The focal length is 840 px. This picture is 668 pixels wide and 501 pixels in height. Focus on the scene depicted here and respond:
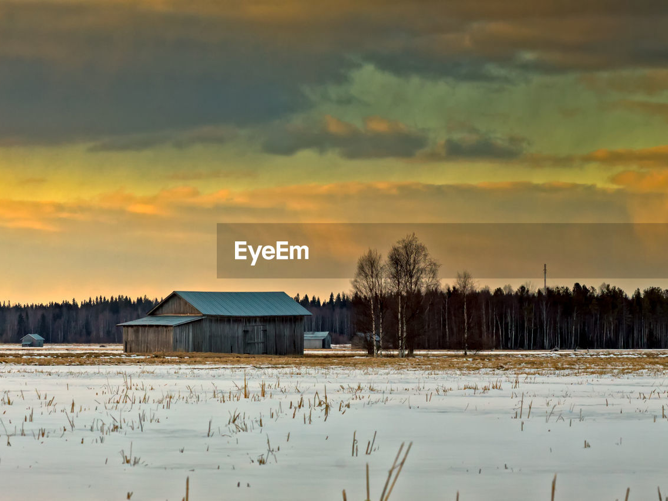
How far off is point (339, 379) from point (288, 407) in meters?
11.5

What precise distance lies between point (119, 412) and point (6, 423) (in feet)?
7.17

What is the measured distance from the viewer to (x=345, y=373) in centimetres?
3078

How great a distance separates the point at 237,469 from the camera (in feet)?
26.6

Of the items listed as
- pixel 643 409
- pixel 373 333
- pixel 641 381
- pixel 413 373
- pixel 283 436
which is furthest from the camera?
pixel 373 333

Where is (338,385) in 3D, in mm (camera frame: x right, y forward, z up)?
(127, 22782, -3677)

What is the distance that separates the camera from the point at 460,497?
6728 millimetres

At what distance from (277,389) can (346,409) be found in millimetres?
6264

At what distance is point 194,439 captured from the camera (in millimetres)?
10397

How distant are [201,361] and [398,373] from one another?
2233 cm

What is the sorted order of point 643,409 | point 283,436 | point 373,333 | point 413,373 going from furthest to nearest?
1. point 373,333
2. point 413,373
3. point 643,409
4. point 283,436

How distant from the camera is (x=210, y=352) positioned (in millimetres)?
71944

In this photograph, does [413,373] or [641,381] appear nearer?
[641,381]

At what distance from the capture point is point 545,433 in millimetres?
11210

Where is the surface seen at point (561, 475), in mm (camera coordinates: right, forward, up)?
(2138, 7886, -2116)

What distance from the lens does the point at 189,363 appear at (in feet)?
154

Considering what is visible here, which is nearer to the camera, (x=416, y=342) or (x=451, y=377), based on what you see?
(x=451, y=377)

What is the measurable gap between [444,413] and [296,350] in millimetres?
63241

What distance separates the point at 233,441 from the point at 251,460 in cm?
163

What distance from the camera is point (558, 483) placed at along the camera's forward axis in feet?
24.1

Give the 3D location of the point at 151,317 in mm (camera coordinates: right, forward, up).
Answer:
(-16610, 76288, -6114)

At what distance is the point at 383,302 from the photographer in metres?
68.3

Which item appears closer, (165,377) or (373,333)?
(165,377)
